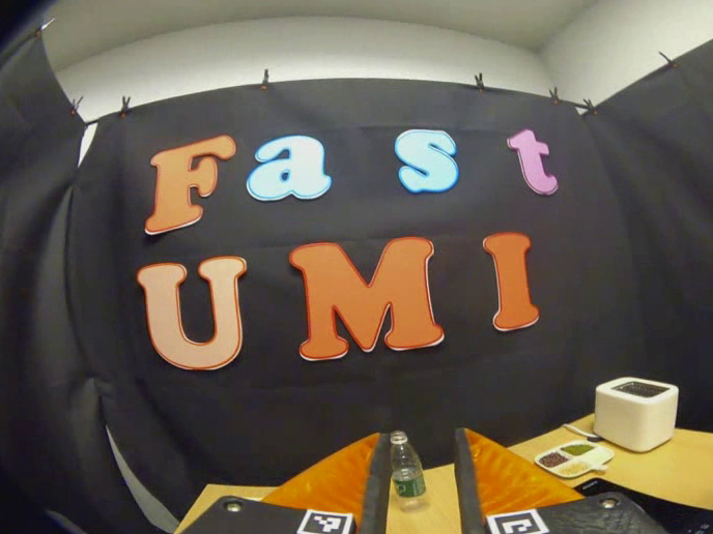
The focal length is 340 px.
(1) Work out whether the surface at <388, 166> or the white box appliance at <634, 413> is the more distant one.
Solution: the surface at <388, 166>
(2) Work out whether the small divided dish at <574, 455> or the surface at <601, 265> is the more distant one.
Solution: the surface at <601, 265>
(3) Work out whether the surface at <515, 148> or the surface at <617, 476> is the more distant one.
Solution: the surface at <515, 148>
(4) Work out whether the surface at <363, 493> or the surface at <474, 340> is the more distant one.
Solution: the surface at <474, 340>
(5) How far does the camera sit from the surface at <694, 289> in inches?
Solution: about 24.3 inches
